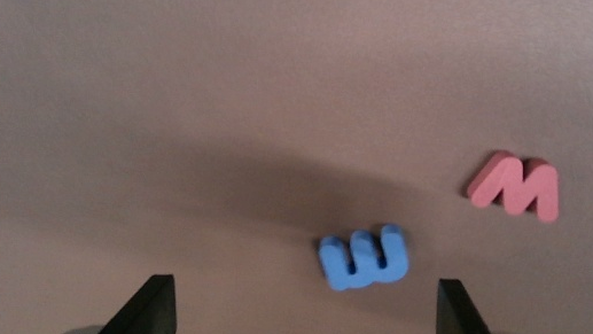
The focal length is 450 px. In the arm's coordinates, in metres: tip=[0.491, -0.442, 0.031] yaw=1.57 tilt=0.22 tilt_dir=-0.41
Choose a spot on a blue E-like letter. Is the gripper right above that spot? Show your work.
Blue E-like letter: pixel (364, 258)
Where the gripper would land: (317, 252)
Error right in the picture ≈ 0.021 m
Error up in the picture ≈ -0.002 m
Picture right, in the arm's axes = (cos(yaw), sin(yaw)) = (cos(1.57), sin(1.57)) = (0.001, 1.000)
Picture up, in the arm's axes = (-sin(yaw), cos(yaw)) = (-1.000, 0.001)
Move = error right × picture right + error up × picture up = 0.021 × (0.001, 1.000) + (-0.002) × (-1.000, 0.001) = (0.002, 0.021) m
Goal = tip + move = (0.491, -0.442) + (0.002, 0.021) = (0.493, -0.421) m
Distance to move = √(0.002² + 0.021²) = 0.021 m
Lined up (within 0.02 m)? 0.021 ≥ 0.02, so no
